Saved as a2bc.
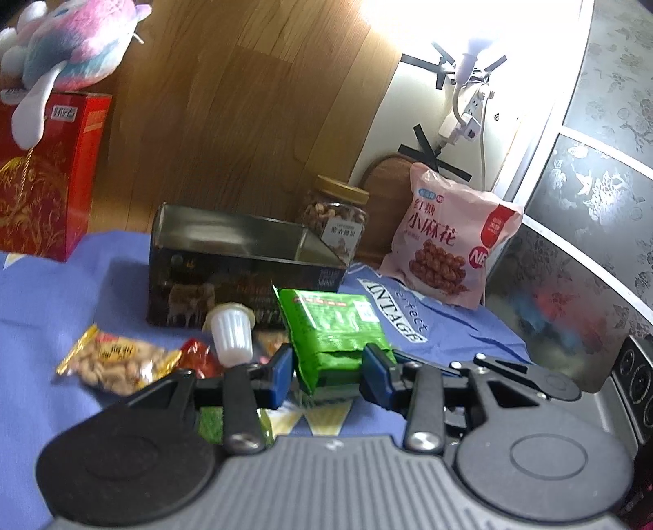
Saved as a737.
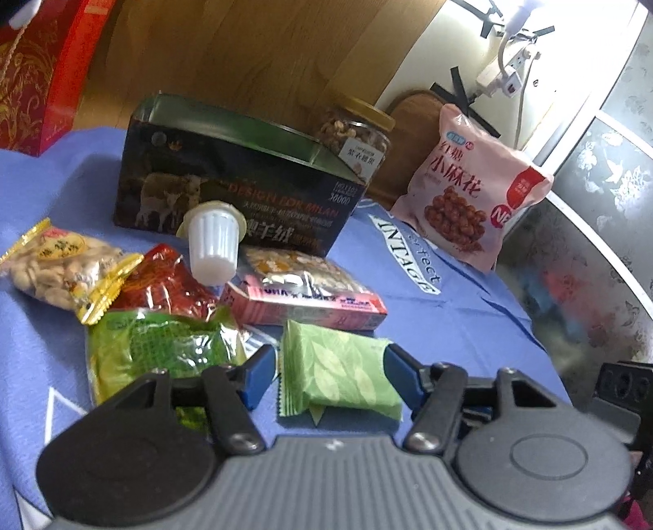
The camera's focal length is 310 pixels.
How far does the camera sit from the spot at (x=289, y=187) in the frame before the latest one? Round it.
0.48 metres

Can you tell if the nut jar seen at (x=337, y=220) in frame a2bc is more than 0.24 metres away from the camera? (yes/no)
yes

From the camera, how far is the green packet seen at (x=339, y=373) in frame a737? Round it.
0.17 metres

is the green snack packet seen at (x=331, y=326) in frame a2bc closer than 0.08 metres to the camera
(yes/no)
no

